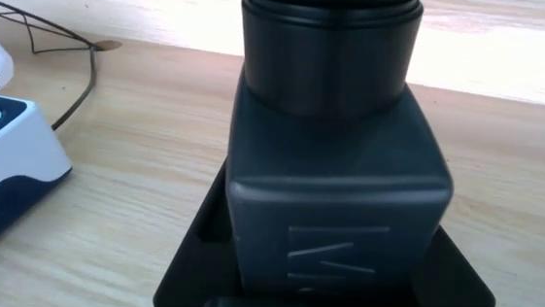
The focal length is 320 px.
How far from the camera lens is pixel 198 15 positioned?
1.519 ft

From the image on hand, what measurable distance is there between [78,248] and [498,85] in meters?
0.47

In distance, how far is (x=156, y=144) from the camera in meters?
0.31

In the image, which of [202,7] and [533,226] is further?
[202,7]

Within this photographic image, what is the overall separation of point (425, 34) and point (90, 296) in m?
0.41

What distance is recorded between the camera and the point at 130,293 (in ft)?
0.63

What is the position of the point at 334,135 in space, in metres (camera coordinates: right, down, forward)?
(0.012, -0.003, 0.061)

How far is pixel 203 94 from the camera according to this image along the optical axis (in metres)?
0.38

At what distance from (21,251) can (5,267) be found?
12 millimetres

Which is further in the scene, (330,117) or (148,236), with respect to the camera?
(148,236)

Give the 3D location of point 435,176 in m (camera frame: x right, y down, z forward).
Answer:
(0.028, 0.004, 0.054)

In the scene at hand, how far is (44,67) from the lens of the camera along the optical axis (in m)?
0.44

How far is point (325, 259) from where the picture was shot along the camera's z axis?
6.2 cm

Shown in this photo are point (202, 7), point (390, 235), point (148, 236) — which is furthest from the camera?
point (202, 7)

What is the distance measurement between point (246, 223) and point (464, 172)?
285 mm

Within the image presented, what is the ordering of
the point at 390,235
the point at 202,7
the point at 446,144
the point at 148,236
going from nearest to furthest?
1. the point at 390,235
2. the point at 148,236
3. the point at 446,144
4. the point at 202,7

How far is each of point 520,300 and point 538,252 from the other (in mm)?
49

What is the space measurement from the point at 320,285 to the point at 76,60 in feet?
1.68

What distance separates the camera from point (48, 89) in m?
0.39

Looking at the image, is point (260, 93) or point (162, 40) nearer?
point (260, 93)

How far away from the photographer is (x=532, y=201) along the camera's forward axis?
0.26 m

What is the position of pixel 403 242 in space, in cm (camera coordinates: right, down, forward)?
(2.5, 1.7, 5.9)

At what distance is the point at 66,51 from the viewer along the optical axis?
0.49m
